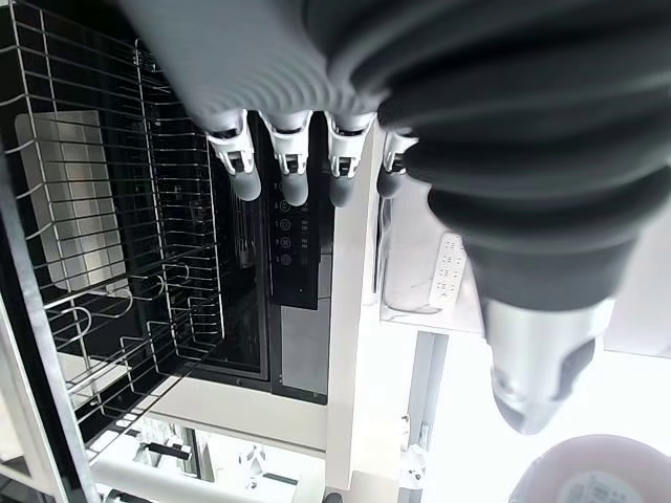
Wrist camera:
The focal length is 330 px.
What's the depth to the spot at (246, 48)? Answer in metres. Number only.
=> 0.07
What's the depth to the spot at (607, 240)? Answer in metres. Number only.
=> 0.08
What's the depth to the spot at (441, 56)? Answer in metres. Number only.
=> 0.05
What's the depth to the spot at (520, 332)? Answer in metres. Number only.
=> 0.12
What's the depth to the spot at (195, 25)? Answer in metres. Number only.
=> 0.07
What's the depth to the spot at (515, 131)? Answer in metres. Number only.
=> 0.06
